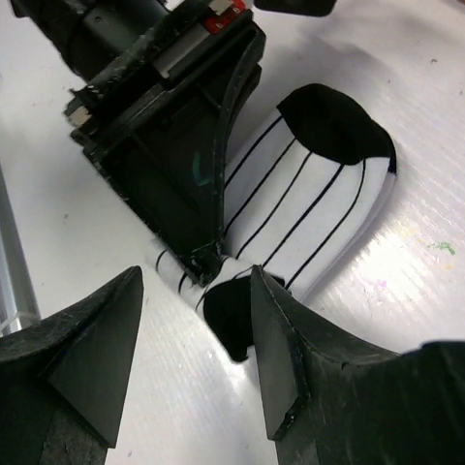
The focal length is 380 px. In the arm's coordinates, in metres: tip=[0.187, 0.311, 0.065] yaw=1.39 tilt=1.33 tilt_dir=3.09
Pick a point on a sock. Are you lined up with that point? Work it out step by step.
Sock: pixel (317, 194)
Spot straight below the gripper: (237, 301)
Offset right in the picture: about 0.043 m
Offset up in the picture: about 0.049 m
Picture right, in the arm's axes = (cos(yaw), sin(yaw)) = (cos(1.39), sin(1.39)) = (0.180, 0.984)
Picture up, in the arm's axes = (-sin(yaw), cos(yaw)) = (-0.984, 0.180)
Move = offset right * picture right + offset up * picture up = 0.043 * (0.180, 0.984) + 0.049 * (-0.984, 0.180) = (-0.040, 0.051) m
New position = tip + move = (0.187, 0.311) + (-0.040, 0.051) = (0.147, 0.362) m
Distance to move = sqrt((-0.040)^2 + 0.051^2) = 0.065 m
Lined up (within 0.02 m)? 0.065 >= 0.02, so no
